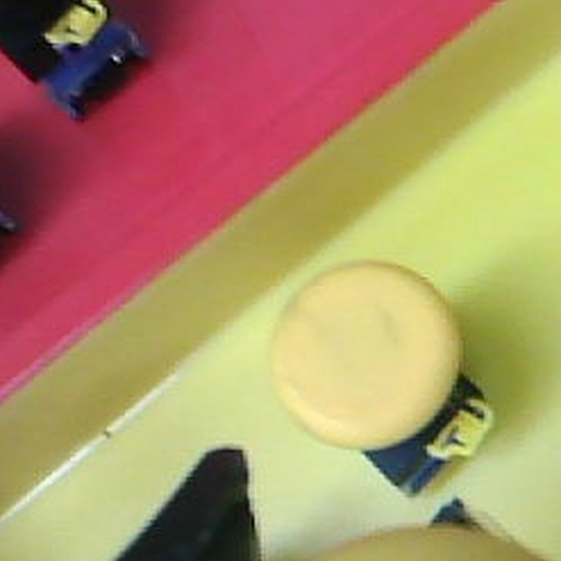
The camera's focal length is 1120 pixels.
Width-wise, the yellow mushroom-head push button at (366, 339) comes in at 3.6cm.
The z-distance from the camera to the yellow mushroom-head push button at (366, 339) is 21.8cm.
